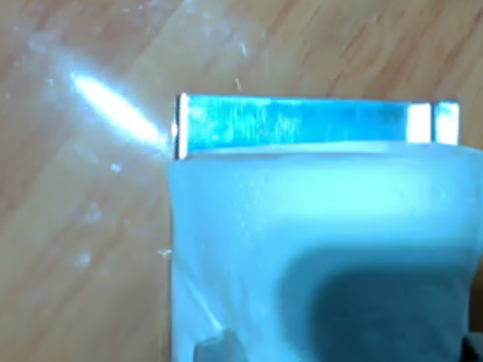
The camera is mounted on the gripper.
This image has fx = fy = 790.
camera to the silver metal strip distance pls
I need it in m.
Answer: About 0.297 m.
